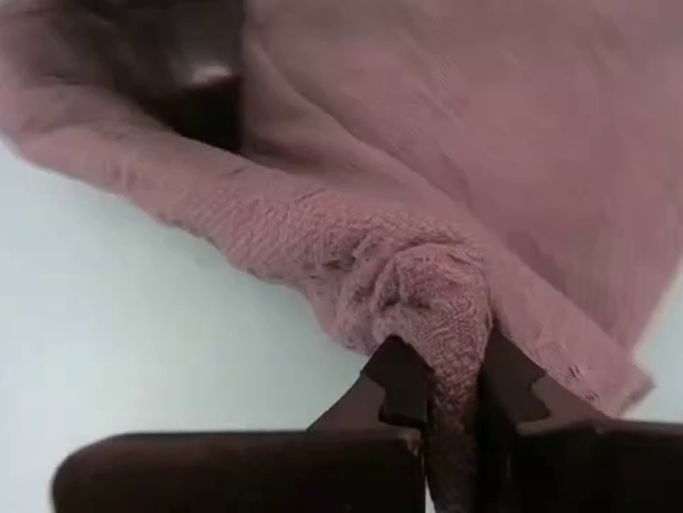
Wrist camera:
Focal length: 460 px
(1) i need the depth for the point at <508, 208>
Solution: It's 15.8 cm away.
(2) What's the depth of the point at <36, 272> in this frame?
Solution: The camera is 22.4 cm from the point at <36, 272>.
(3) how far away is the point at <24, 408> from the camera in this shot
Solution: Depth: 20.9 cm.
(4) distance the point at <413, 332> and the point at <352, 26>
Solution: 13.4 cm or so.
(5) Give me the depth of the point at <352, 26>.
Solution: About 17.4 cm from the camera.
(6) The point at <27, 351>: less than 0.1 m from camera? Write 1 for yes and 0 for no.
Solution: 0
